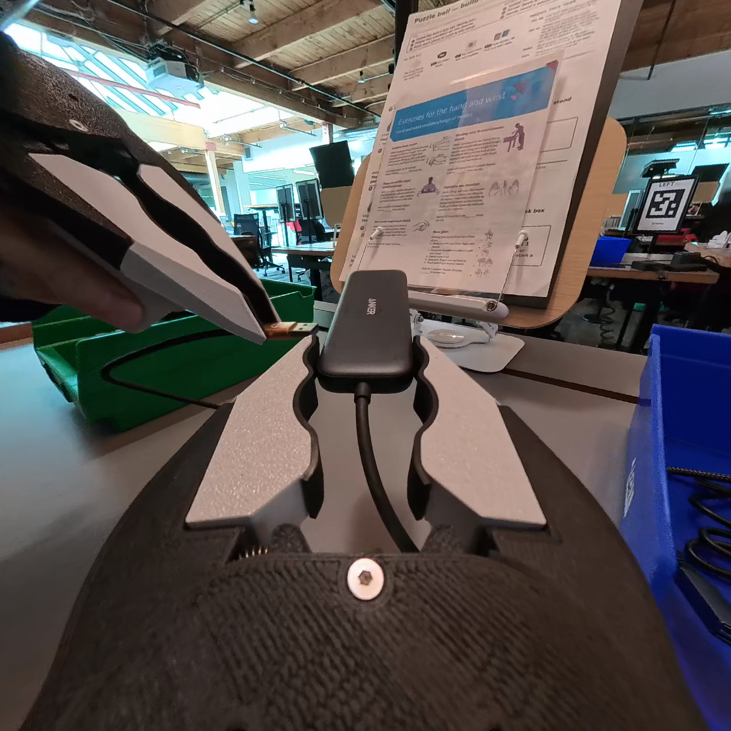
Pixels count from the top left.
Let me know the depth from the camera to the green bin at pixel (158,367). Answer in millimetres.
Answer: The camera is 314 millimetres from the green bin at pixel (158,367).
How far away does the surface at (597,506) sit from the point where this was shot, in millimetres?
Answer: Somewhere near 65 millimetres.
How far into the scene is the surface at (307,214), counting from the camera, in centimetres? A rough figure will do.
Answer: 284 centimetres from the camera.
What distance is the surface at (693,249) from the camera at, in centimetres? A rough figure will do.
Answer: Around 147 centimetres.
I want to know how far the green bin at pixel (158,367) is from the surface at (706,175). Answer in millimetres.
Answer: Just about 5686 millimetres.
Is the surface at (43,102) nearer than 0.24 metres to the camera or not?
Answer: yes
